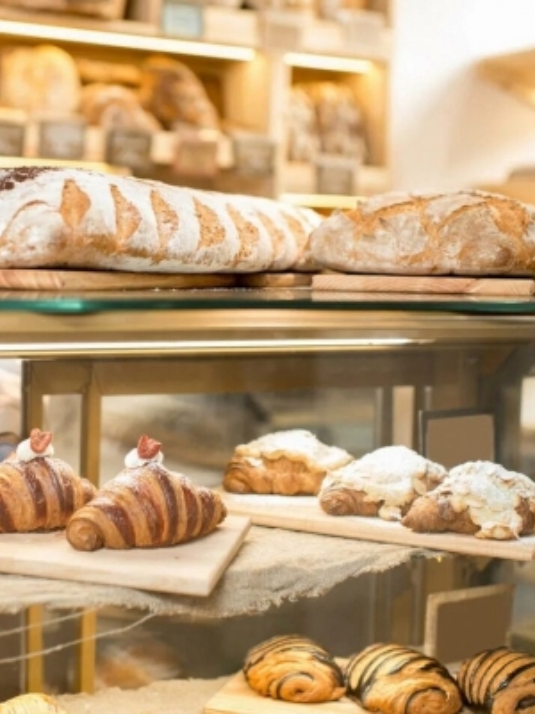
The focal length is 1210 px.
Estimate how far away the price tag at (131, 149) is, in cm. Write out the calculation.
Edge pixels: (105, 149), (150, 149)
Actual span ≈ 12.3 cm
Span in pixels = 150 - 105 = 45 px
Depth = focal length * actual span / span in pixels = 1210 * 12.3 / 45 = 330.7 cm
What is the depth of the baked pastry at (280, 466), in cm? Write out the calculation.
Edge pixels: (229, 459), (354, 458)
Actual span ≈ 16.9 cm
Span in pixels = sqrt((354 - 229)^2 + (459 - 458)^2) = 125 px
Depth = focal length * actual span / span in pixels = 1210 * 16.9 / 125 = 163.6 cm
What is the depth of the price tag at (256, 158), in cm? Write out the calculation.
Edge pixels: (233, 149), (276, 149)
Actual span ≈ 12.5 cm
Span in pixels = 276 - 233 = 43 px
Depth = focal length * actual span / span in pixels = 1210 * 12.5 / 43 = 351.7 cm
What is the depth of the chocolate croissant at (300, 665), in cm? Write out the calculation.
Edge pixels: (241, 671), (342, 671)
Actual span ≈ 13.2 cm
Span in pixels = 342 - 241 = 101 px
Depth = focal length * actual span / span in pixels = 1210 * 13.2 / 101 = 158.1 cm
